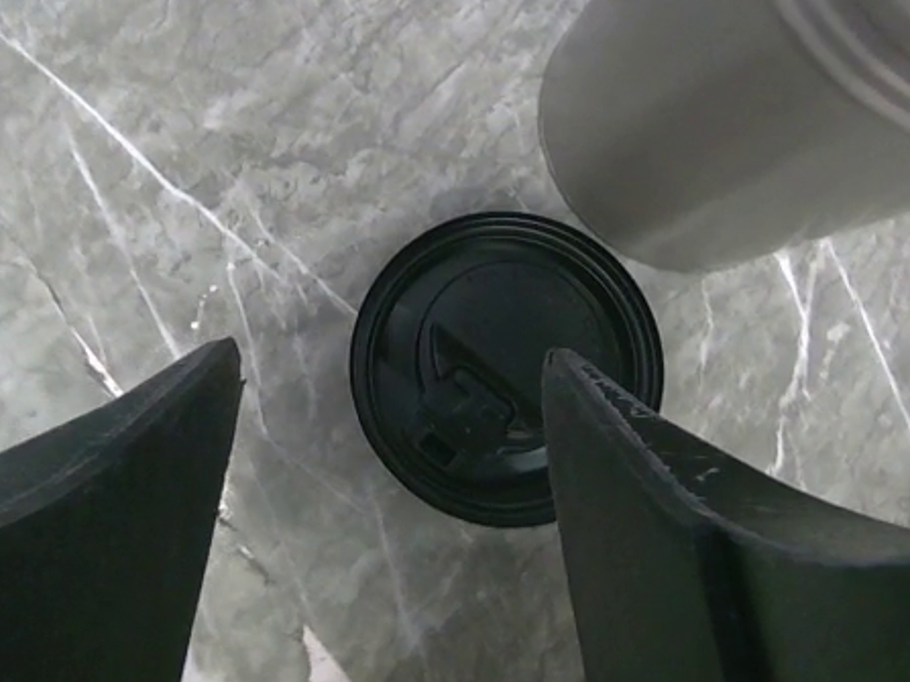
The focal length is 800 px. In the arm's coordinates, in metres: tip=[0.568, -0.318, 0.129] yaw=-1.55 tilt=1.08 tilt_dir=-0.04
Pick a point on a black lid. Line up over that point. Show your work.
Black lid: at (493, 292)
Going straight down, the gripper lands at: (367, 385)
Gap right in the picture: about 0.039 m
Gap up in the picture: about 0.031 m
Picture right, in the arm's axes = (cos(yaw), sin(yaw)) = (cos(-1.55), sin(-1.55)) = (0.021, -1.000)
Picture up, in the arm's axes = (-sin(yaw), cos(yaw)) = (1.000, 0.021)
Move = gap right * picture right + gap up * picture up = 0.039 * (0.021, -1.000) + 0.031 * (1.000, 0.021) = (0.032, -0.038) m
New position = tip + move = (0.568, -0.318) + (0.032, -0.038) = (0.600, -0.356) m
Distance to move = sqrt(0.032^2 + (-0.038)^2) = 0.050 m
Already lined up (within 0.02 m)? 0.050 >= 0.02, so no
